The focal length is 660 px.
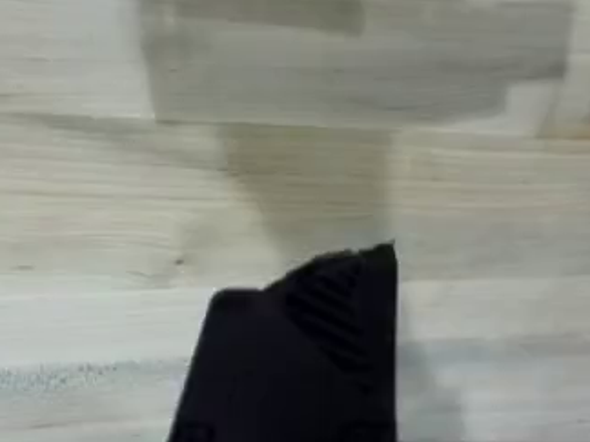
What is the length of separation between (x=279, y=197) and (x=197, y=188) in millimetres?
39

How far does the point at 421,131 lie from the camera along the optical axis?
322 mm

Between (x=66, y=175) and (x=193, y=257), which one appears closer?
(x=66, y=175)

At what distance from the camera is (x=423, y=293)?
37.8cm

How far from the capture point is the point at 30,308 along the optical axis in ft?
1.127

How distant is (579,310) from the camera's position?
40.6cm

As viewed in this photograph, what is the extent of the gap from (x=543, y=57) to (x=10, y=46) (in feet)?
0.765

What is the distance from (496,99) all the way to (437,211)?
68 mm

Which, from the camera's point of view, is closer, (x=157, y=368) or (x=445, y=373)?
(x=157, y=368)

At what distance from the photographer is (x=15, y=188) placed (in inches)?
12.20

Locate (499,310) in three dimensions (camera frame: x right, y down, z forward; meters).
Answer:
(0.125, 0.055, 0.394)

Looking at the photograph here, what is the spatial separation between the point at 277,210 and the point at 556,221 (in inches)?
6.33

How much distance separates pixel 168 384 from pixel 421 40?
231 millimetres

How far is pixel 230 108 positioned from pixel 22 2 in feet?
0.287

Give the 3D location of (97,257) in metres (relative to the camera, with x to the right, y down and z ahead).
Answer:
(-0.092, 0.017, 0.334)

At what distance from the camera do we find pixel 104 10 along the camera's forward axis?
275mm

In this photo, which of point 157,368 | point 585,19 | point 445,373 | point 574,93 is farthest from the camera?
point 445,373

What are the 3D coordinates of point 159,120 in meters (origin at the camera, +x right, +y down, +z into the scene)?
(-0.058, -0.044, 0.302)

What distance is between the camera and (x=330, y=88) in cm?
30.4

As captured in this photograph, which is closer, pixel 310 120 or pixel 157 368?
pixel 310 120

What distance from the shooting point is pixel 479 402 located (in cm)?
43.8

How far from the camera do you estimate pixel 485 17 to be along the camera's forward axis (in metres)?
0.295

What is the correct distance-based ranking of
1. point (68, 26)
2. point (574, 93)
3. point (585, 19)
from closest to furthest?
point (68, 26), point (585, 19), point (574, 93)
